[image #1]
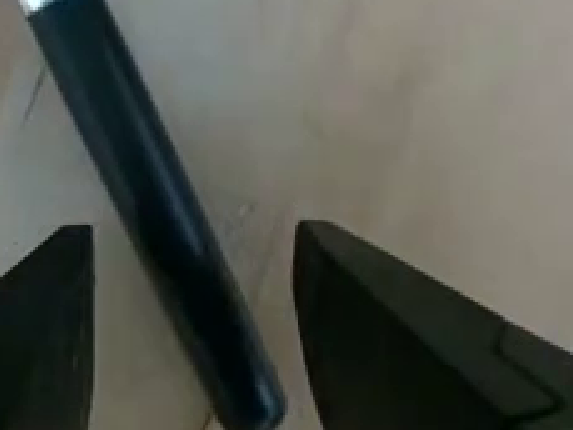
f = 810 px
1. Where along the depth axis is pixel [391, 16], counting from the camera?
Somewhere near 0.121 m.
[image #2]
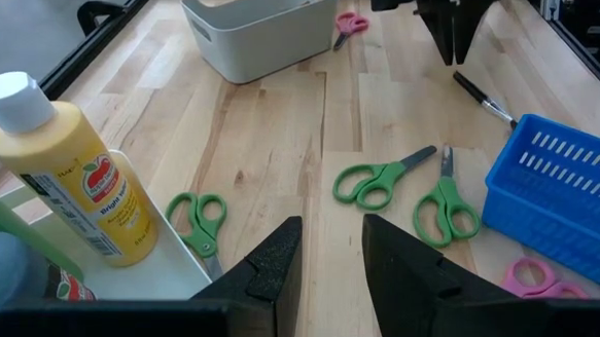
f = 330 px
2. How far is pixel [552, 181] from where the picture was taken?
Roughly 0.319 m.
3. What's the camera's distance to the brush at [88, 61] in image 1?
Somewhere near 0.110 m.
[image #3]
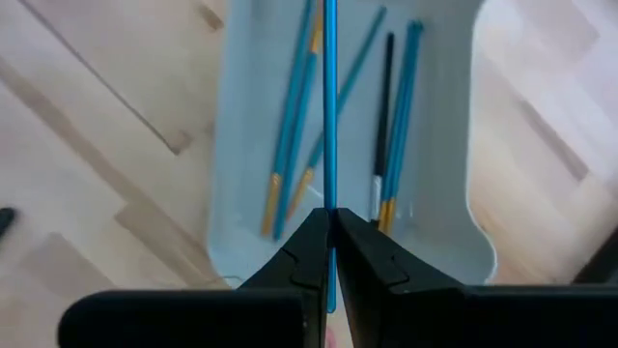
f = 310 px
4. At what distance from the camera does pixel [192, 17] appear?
The depth is 0.216 m.
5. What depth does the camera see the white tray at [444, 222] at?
Roughly 0.223 m.
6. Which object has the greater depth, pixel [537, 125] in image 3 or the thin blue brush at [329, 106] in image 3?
It would be pixel [537, 125] in image 3.
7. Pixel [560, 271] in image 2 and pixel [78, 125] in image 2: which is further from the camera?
Pixel [560, 271] in image 2 is deeper.
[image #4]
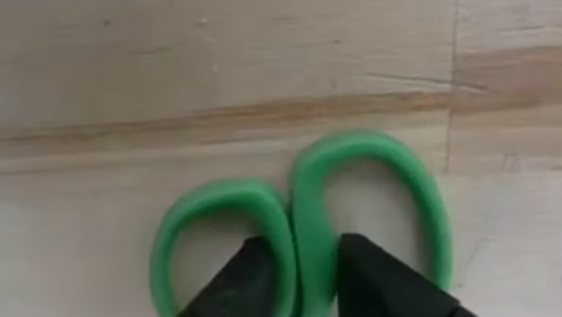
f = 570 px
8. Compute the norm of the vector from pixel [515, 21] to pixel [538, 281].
Around 0.052 m, point to point.
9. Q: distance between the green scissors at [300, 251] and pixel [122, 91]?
They're about 0.044 m apart.
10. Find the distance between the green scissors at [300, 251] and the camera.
0.106 m from the camera.
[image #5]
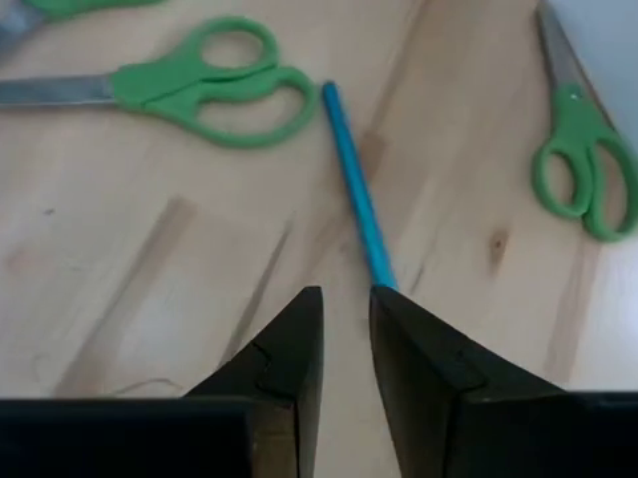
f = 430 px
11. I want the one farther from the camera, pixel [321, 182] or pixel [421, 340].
Pixel [321, 182] is the farther one.
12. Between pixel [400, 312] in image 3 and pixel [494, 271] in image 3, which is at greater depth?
Pixel [494, 271] in image 3, it's more distant.
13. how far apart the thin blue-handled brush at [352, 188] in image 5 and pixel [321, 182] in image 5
The distance is about 0.013 m.
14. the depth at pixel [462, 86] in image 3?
I'd say 0.191 m.
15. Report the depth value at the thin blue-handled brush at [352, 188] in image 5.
Depth: 0.174 m.
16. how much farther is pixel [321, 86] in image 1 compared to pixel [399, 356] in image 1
About 0.034 m further away.
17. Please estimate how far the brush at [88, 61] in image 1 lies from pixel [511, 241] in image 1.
It's about 0.064 m.
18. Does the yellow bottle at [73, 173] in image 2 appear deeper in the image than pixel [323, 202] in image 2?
No
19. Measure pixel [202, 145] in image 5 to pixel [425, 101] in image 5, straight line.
Somewhere around 0.101 m.
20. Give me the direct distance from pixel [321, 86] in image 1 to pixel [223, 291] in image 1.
My estimate is 0.033 m.
